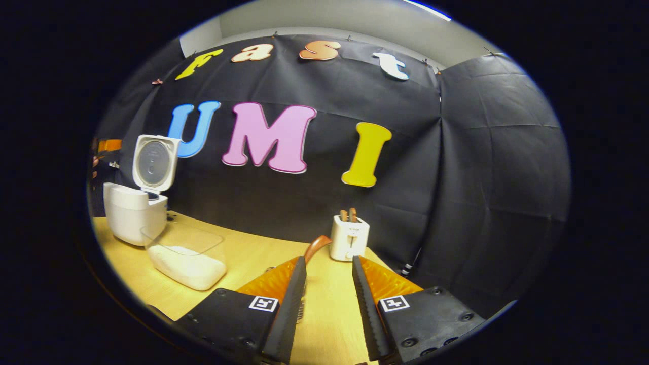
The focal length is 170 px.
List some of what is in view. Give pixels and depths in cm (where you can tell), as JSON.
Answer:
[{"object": "white toaster", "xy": [349, 235], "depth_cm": 54.0}, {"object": "wooden spoon", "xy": [315, 247]}, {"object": "yellow wooden table", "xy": [254, 264], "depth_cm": 42.6}, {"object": "chopstick holder", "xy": [302, 302]}, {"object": "rice cooker", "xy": [133, 216]}]

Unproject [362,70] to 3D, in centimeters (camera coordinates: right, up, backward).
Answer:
(18.0, 66.6, -60.3)

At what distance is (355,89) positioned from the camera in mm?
614

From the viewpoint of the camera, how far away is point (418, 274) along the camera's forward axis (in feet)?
1.954

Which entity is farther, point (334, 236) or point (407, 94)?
point (407, 94)

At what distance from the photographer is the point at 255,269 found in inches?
15.41

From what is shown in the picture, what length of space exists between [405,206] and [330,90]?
0.689 meters

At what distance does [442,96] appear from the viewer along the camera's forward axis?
62.9 centimetres

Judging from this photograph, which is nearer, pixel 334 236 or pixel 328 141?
pixel 334 236

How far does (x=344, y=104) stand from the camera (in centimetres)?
61.8

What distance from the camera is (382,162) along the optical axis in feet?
2.239

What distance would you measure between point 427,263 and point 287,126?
0.938m

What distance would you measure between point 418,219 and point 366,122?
56.1cm

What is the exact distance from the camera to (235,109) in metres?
0.550

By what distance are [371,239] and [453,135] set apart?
0.725 m

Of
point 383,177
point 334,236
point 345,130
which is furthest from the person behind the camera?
point 383,177

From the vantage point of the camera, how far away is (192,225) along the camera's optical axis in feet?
1.839

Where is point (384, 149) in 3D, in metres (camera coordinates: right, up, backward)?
(0.254, 0.189, -0.668)
